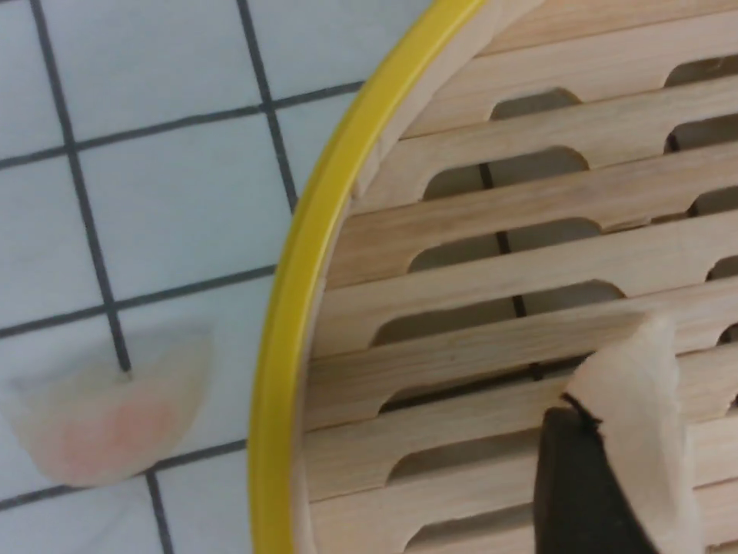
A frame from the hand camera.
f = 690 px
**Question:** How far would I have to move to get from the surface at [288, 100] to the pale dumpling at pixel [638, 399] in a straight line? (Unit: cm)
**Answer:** 11 cm

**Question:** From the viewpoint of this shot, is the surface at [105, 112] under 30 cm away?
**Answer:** yes

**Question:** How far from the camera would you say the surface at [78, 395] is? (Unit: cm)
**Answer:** 18 cm

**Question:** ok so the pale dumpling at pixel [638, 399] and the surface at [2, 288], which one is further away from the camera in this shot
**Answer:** the surface at [2, 288]

